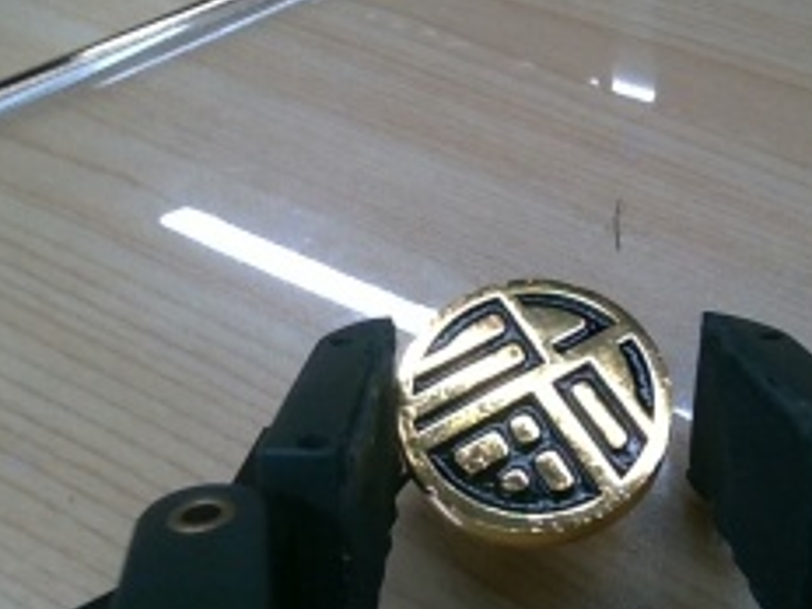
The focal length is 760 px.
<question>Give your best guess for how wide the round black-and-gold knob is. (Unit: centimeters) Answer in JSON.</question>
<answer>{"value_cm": 2.9}</answer>
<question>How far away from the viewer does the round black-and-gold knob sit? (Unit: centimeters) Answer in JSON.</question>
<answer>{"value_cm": 8.2}</answer>
